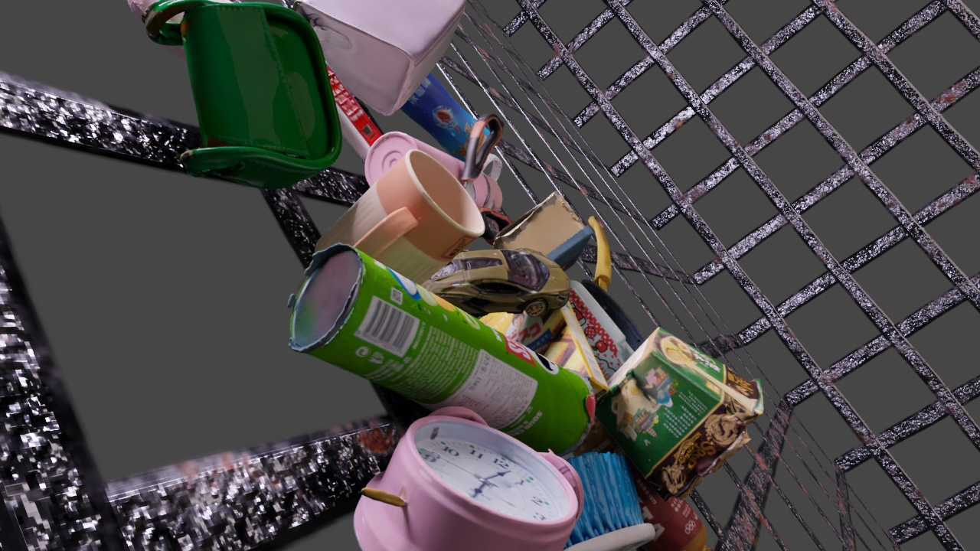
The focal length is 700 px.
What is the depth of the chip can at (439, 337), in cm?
47.4
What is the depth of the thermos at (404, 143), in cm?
77.1
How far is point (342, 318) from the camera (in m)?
0.489
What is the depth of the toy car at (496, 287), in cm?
62.0
